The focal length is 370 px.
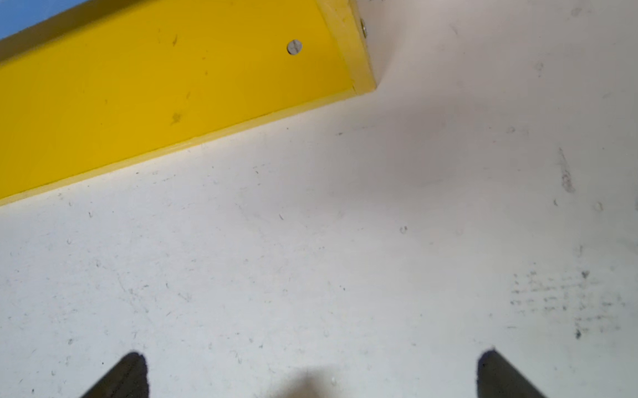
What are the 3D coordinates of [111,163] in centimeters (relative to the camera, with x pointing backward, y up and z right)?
(-25.3, 2.4, -14.2)

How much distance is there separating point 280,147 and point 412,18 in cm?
10.9

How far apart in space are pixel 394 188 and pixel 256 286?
9.7cm

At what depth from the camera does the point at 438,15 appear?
0.696 feet

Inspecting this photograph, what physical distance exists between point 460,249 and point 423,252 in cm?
1.9

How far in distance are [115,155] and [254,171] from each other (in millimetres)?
101

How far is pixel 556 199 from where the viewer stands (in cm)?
18.8

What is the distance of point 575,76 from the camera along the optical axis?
0.190 m

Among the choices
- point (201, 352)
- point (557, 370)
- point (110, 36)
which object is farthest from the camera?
point (110, 36)

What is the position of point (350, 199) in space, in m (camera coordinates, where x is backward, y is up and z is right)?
(-0.217, 0.001, 0.018)

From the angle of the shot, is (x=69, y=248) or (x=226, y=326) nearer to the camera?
(x=226, y=326)

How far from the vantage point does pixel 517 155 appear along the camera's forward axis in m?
0.194

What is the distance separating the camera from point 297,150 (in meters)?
0.228

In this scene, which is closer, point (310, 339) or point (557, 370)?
point (557, 370)

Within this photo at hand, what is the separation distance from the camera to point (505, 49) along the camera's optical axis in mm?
200

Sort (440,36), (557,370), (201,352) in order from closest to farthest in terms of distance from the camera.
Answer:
(557,370) → (440,36) → (201,352)

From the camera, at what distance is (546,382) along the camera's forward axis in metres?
0.184

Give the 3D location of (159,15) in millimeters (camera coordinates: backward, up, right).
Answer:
(-253, 123, -113)

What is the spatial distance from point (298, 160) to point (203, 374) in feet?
0.428

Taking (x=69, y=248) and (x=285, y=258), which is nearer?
(x=285, y=258)

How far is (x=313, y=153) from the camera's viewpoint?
22.5 centimetres

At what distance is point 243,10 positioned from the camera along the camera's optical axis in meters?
0.235

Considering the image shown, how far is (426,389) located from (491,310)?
4.9 cm
